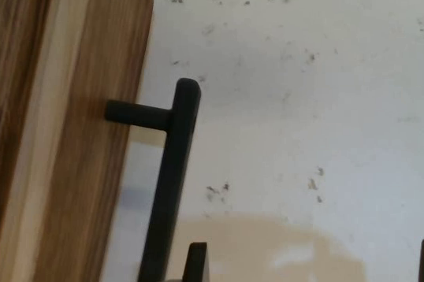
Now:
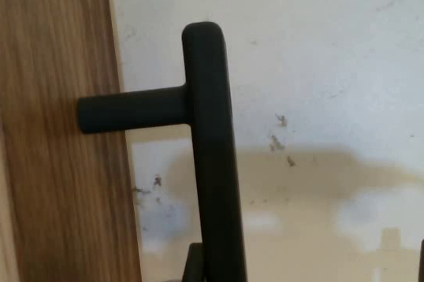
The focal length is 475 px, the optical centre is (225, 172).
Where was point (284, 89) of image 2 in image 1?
[328, 151]
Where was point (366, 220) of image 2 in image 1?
[358, 252]
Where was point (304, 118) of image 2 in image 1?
[336, 173]
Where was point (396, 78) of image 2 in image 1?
[402, 165]
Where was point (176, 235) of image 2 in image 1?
[227, 226]
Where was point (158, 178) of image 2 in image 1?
[226, 184]
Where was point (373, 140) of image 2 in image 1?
[377, 201]
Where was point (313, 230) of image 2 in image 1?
[321, 249]
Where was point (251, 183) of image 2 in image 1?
[288, 205]
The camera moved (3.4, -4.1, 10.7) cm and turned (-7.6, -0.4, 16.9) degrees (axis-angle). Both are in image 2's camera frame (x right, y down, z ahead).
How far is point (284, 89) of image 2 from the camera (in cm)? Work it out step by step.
In image 1: (328, 151)
Lens distortion: small
Without the rotation = (328, 151) rotated by (7.6, 0.4, -16.9) degrees = (313, 58)
Shift in y = 58 - 89 = -31 px
Pixels from centre = 58 - 172 = -114 px
Depth = (focal length · move down - pixels from centre · move ahead) / shift = (475 · (-4.1) - (-114) · 10.7) / (-31) = (-1947.5 - (-1219.8)) / (-31) = -727.7 / (-31) = 23.5 cm
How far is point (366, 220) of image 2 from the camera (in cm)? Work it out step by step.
In image 1: (358, 252)
Lens distortion: small
Without the rotation = (358, 252) rotated by (7.6, 0.4, -16.9) degrees = (369, 147)
Shift in y = 147 - 220 = -73 px
Pixels from centre = 147 - 172 = -25 px
Depth = (focal length · move down - pixels from centre · move ahead) / shift = (475 · (-4.1) - (-25) · 10.7) / (-73) = (-1947.5 - (-267.5)) / (-73) = -1680 / (-73) = 23.0 cm
